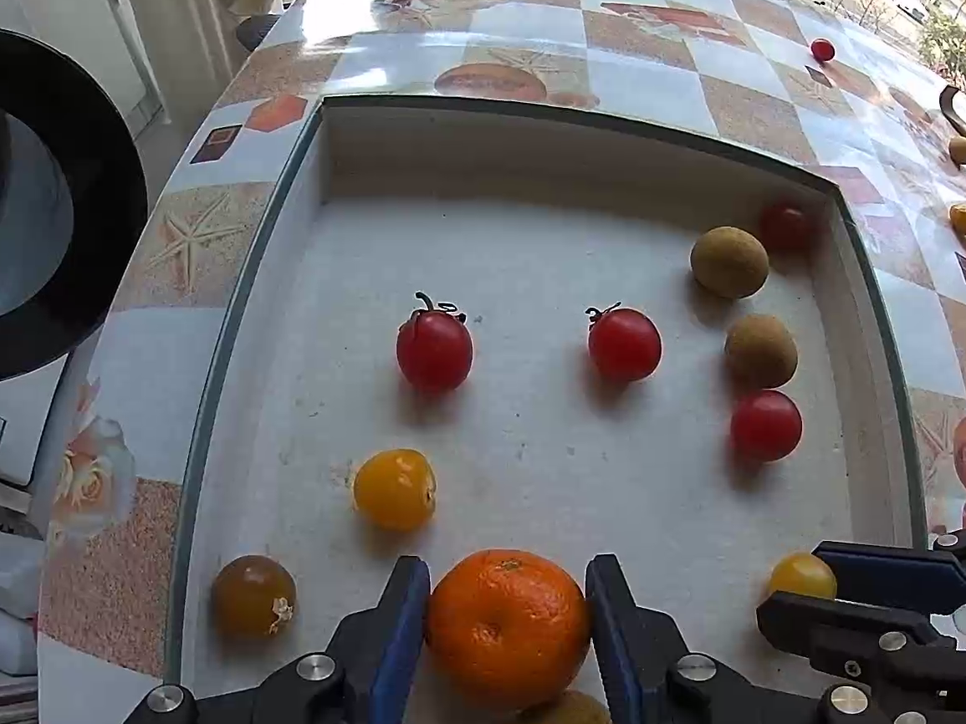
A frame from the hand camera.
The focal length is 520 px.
**Is the brown fruit at (761, 350) nearer the camera than the orange at (505, 625), or is it the reverse?**
orange

**Is the breadth of the red tomato at (431, 339) smaller than 3.6 cm? Write 1 for yes and 0 for no.**
1

**What is the Euclidean distance between the red tomato at (431, 339) and the brown fruit at (761, 350) in centimeters?**
10.2

